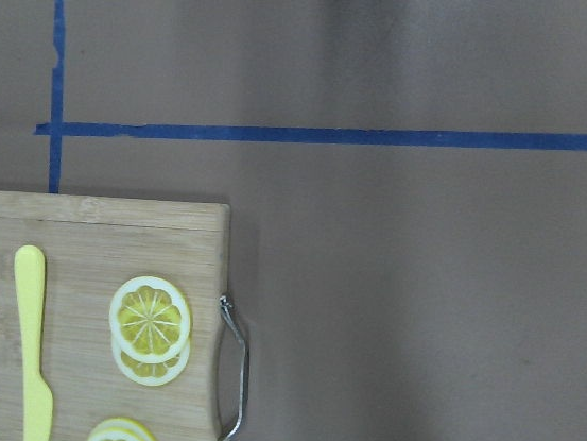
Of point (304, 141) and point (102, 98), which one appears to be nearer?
point (304, 141)

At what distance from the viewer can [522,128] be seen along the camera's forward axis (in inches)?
12.01

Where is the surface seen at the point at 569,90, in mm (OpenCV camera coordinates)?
(168, -79, 299)

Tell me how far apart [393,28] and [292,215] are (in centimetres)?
13.9

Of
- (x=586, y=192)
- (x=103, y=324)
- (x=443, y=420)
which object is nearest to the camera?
(x=586, y=192)

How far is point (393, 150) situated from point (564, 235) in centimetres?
11.7

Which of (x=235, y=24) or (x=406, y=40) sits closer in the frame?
(x=406, y=40)

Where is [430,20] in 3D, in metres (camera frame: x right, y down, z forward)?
(0.087, -0.127, 0.313)

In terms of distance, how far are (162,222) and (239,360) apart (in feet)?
0.361

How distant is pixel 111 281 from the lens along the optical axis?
13.55 inches

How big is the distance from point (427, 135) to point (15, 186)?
30.7cm

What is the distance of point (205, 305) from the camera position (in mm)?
332

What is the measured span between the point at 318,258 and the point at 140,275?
0.124 meters

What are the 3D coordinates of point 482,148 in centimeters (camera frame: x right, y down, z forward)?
(11.9, -4.6, 31.0)

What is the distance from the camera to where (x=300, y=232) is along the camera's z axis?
0.335 metres

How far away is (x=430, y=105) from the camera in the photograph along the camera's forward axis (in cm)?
31.5

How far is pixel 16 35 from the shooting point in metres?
0.372

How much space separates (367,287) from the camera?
328mm

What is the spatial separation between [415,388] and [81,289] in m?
0.241

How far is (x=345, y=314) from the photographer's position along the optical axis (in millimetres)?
332

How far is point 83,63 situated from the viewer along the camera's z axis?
362 mm

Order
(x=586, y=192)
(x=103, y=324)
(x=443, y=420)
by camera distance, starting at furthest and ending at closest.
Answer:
(x=103, y=324)
(x=443, y=420)
(x=586, y=192)

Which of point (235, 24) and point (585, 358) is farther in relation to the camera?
point (235, 24)
